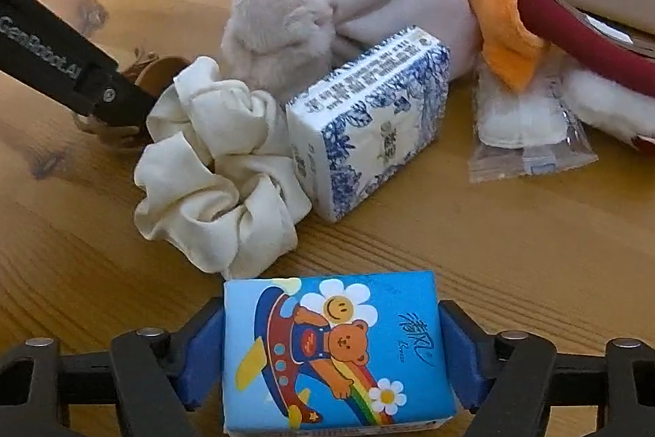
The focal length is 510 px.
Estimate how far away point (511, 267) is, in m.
0.17
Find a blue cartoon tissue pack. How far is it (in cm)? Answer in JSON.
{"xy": [335, 358], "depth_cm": 11.3}
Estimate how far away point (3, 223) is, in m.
0.18
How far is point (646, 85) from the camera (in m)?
0.18
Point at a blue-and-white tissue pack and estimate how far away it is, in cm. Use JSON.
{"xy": [373, 118], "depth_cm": 16.5}
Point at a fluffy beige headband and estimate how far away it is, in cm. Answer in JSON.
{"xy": [345, 16], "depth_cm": 18.7}
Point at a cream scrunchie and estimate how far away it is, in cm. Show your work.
Position in the image: (219, 169)
Edge pixels: (181, 252), (271, 98)
Span in pixels = √((271 - 181)² + (252 - 98)²) = 178 px
True span ≈ 6.0 cm
Distance from the camera = focal length × true span / span in pixels = 510 × 6.0 / 178 = 17.2 cm
